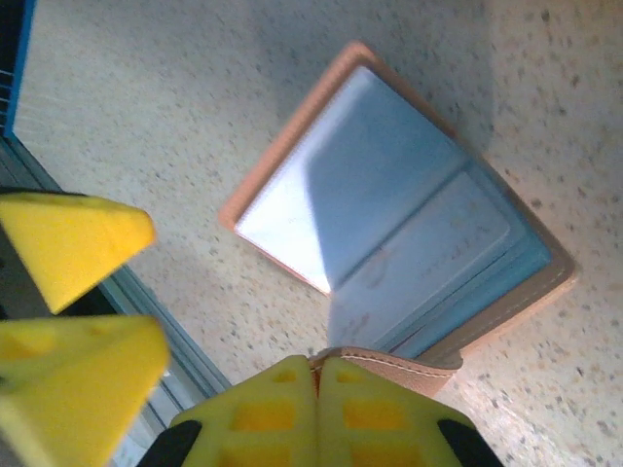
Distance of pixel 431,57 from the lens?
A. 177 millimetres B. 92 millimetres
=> A
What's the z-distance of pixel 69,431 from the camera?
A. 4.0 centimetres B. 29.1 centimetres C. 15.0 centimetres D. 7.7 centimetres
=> D
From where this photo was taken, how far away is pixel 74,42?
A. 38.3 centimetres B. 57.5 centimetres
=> A
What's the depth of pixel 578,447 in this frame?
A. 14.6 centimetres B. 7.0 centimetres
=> A
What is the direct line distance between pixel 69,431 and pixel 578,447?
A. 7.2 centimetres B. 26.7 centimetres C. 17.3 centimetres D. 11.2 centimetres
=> C
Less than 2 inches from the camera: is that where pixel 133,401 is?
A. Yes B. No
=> B
